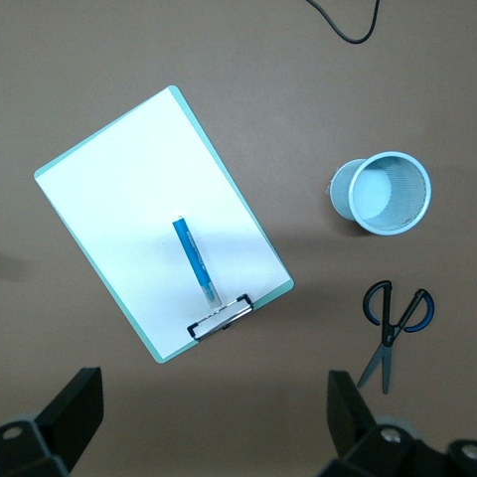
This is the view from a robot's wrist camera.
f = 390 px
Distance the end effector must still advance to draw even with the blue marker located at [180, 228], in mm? Roughly 341 millimetres.
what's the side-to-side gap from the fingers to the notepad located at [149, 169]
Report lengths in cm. Best guess: 10.9 centimetres to the left.
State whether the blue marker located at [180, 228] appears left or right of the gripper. Left for the blue marker located at [180, 228].
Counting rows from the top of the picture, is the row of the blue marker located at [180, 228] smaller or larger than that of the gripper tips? The row number is smaller for the blue marker located at [180, 228].
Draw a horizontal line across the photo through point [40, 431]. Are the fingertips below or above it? The fingertips appear above point [40, 431] in the photo.
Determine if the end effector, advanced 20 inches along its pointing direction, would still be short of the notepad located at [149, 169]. No.
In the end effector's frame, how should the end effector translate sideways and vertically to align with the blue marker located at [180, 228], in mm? You'd move 68 millimetres to the left and 37 millimetres up.
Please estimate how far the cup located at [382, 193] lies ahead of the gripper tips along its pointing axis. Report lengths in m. 0.349 metres.
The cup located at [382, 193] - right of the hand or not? Yes.
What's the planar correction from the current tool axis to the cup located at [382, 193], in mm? Aligning the claw with the cup located at [382, 193] in the end effector's frame takes 195 millimetres to the right and 81 millimetres up.
